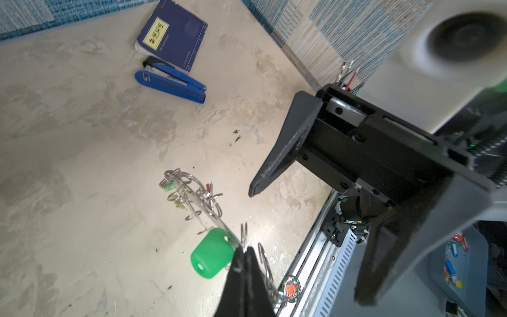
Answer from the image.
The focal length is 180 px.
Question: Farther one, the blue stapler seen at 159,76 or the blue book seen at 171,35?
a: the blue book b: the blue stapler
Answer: a

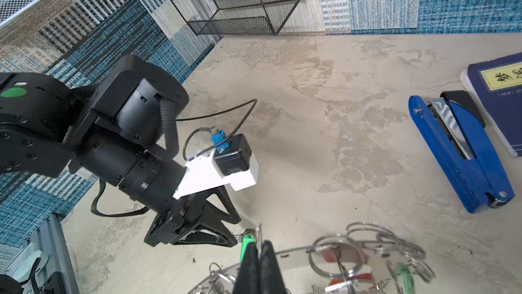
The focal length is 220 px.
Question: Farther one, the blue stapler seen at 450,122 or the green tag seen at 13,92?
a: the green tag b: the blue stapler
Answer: b

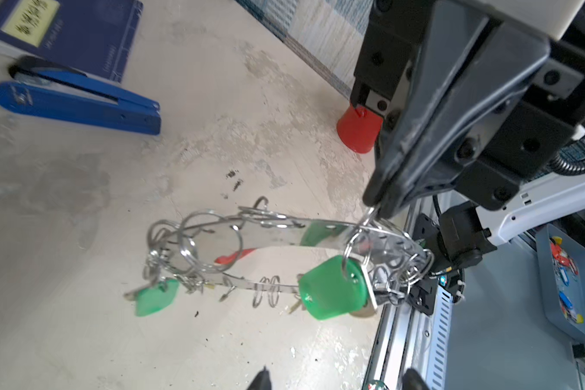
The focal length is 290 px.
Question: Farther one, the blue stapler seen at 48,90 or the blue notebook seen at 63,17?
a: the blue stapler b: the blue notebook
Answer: b

